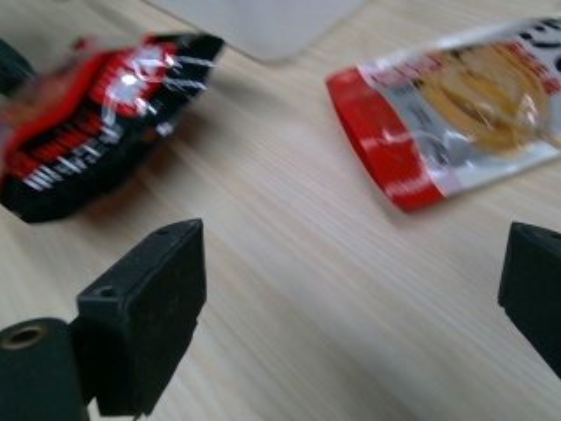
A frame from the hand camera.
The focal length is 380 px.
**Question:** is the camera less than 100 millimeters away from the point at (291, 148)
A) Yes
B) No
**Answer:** B

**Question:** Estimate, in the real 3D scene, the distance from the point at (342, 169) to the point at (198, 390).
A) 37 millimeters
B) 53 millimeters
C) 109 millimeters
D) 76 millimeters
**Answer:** C

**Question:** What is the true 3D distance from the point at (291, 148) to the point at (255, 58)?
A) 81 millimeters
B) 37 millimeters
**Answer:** A

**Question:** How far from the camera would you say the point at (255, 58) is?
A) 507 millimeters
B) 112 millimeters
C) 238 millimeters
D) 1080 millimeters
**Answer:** C

